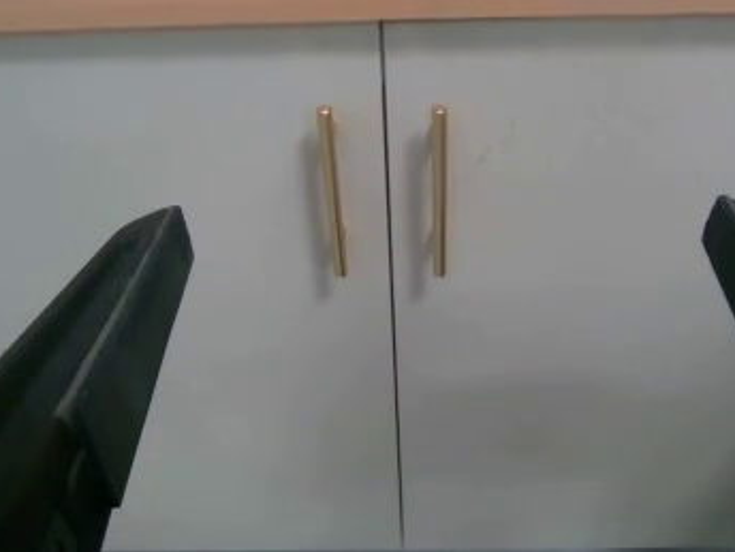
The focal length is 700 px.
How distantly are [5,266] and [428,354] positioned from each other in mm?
375

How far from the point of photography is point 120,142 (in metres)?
0.522

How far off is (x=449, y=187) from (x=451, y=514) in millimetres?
439

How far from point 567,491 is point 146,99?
591 millimetres

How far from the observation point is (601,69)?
0.468 metres

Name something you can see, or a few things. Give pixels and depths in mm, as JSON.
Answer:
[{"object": "cupboard doors", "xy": [575, 292], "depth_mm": 593}]

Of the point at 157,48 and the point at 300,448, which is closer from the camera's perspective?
the point at 157,48

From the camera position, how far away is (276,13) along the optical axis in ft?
1.476

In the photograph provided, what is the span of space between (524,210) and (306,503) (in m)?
0.447

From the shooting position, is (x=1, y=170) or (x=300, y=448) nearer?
(x=1, y=170)

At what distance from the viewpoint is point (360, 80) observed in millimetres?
480

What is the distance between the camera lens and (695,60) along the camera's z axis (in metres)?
0.460

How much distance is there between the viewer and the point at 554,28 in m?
0.451

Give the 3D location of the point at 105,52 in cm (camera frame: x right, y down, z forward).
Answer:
(-17.9, -15.3, 48.0)

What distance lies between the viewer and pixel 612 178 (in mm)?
521

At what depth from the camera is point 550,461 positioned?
29.11 inches

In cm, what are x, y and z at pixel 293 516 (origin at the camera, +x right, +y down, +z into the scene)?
(-8.5, 27.7, 81.8)

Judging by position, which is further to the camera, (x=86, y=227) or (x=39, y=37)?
(x=86, y=227)
